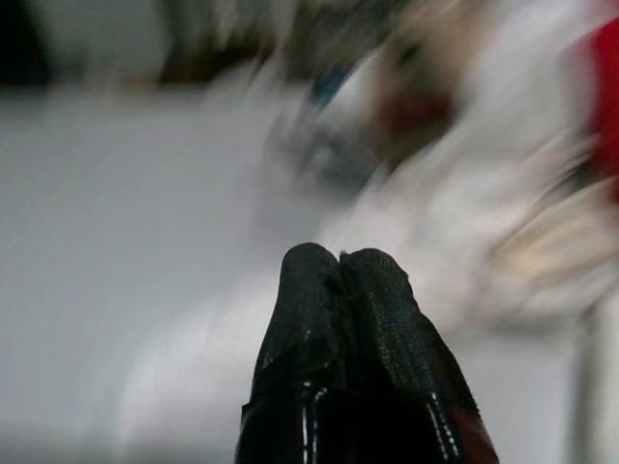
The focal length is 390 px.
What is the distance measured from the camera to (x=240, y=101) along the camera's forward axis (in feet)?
2.69

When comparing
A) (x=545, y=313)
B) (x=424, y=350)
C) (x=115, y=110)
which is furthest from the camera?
(x=115, y=110)

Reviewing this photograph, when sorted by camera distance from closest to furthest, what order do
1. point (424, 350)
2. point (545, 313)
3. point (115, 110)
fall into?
point (424, 350), point (545, 313), point (115, 110)

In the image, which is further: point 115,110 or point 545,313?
point 115,110

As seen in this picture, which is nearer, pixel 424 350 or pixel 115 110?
pixel 424 350

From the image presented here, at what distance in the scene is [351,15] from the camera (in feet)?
2.68

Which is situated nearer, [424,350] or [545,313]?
[424,350]

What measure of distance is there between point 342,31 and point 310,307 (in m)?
0.88

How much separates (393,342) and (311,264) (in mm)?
26

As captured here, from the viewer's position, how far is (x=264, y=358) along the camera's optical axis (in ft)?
0.20

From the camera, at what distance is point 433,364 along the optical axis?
0.198ft

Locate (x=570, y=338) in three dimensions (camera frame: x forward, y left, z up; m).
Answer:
(0.204, -0.136, -0.058)

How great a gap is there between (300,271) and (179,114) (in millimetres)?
836

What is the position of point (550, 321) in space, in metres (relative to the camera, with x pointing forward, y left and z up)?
(0.209, -0.129, -0.050)

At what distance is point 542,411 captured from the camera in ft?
0.59

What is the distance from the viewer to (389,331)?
63 mm

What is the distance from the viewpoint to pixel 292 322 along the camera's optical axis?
0.06 m

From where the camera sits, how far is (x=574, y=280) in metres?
0.21

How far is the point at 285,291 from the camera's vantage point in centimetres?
7.5

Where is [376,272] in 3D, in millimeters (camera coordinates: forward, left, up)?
(78, -13, -9)

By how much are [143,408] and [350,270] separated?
6.96 inches

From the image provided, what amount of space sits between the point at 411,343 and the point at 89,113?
97.0cm

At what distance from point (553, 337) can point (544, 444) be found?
5.8 centimetres
